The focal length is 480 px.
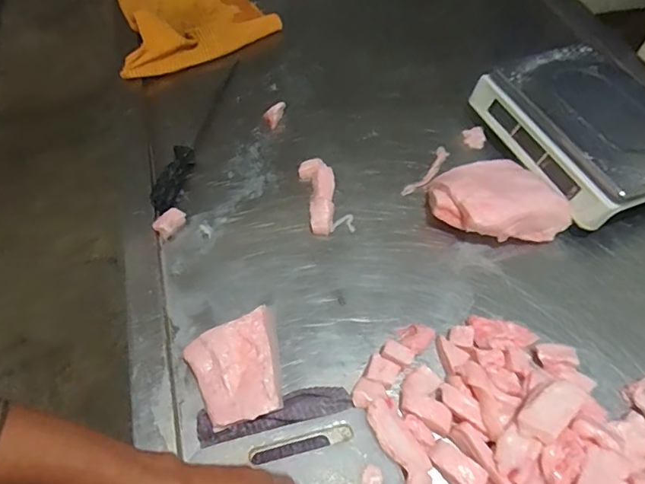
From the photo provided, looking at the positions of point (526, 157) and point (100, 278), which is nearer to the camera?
point (526, 157)

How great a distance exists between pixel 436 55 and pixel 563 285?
0.58 meters

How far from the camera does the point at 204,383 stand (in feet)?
1.93

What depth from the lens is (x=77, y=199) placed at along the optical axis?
1742 millimetres

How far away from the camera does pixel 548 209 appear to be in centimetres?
70.9

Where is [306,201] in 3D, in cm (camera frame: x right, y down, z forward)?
(-2.7, -6.8, 79.8)

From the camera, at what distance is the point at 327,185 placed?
0.78 m

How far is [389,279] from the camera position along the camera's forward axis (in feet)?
2.35

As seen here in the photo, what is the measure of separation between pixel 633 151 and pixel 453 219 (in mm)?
283

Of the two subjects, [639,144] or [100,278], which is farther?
[100,278]

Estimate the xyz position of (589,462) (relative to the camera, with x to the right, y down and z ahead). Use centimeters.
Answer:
(29.2, 24.2, 54.0)

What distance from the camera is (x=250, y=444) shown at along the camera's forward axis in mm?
565

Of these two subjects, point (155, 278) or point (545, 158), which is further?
point (545, 158)

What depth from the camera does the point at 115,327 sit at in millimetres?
1483

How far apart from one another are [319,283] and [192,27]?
0.64 m

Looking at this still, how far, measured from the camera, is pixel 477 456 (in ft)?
1.82

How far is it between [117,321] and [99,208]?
1.536ft

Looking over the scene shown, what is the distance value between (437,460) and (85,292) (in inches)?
53.16

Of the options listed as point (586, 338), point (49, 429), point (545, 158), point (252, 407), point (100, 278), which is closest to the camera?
point (49, 429)

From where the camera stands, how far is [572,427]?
22.45 inches

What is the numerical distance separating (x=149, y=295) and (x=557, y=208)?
1.981 ft

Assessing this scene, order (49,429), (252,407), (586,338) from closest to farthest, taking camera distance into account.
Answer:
(49,429)
(252,407)
(586,338)

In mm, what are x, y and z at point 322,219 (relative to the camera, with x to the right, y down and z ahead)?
(0, -35, 752)
